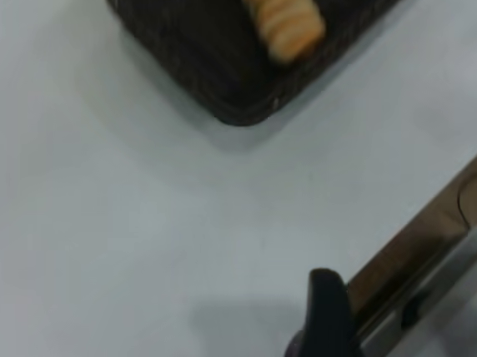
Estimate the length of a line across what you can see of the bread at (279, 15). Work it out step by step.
Real size ~ 6.1 cm
Endpoints: (256, 27), (313, 0)
Apparent size = sqrt((313 - 256)**2 + (27 - 0)**2) = 63 px
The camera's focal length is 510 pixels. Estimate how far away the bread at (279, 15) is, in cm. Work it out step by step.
Depth = focal length * real size / apparent size = 510 * 6.1 / 63 = 49.4 cm
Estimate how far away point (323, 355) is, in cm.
9.0
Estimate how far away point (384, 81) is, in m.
0.563
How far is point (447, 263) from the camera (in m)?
1.029
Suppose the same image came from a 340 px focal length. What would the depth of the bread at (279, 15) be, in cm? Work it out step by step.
Depth = focal length * real size / apparent size = 340 * 6.1 / 63 = 32.9 cm
